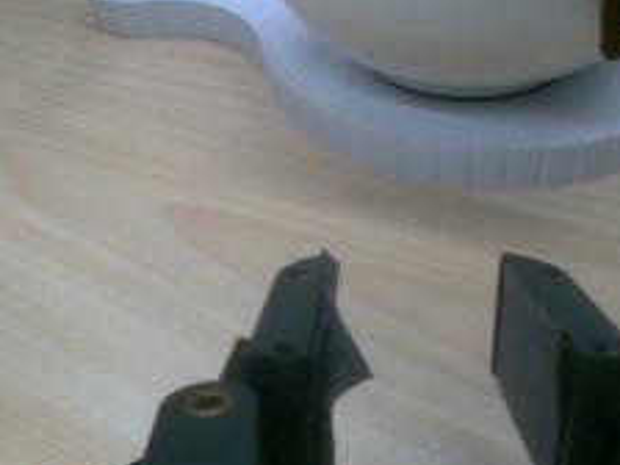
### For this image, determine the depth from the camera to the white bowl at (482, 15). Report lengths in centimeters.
13.9 centimeters

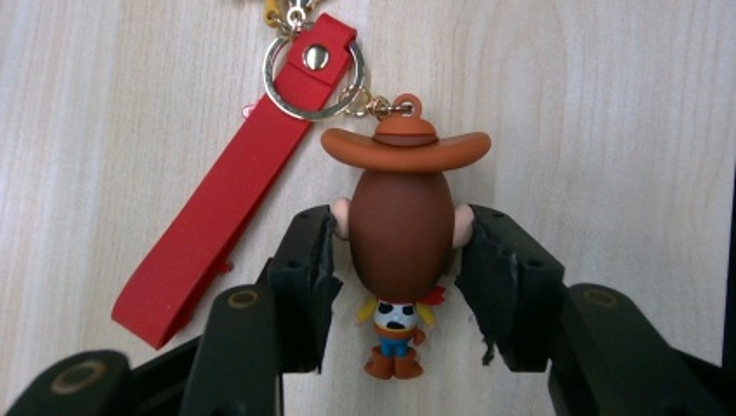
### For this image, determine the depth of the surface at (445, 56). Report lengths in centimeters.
11.4 centimeters

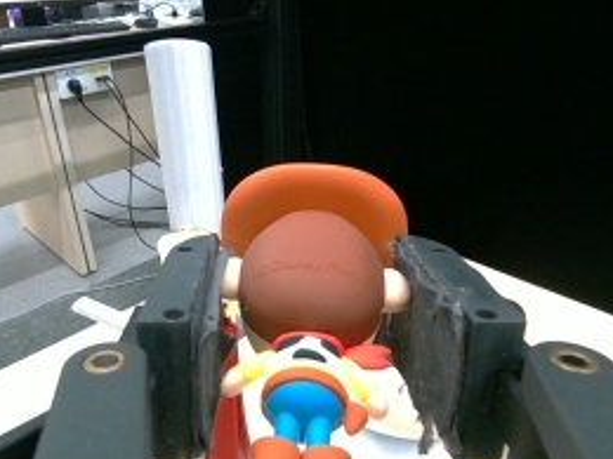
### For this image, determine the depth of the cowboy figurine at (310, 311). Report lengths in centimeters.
9.1 centimeters

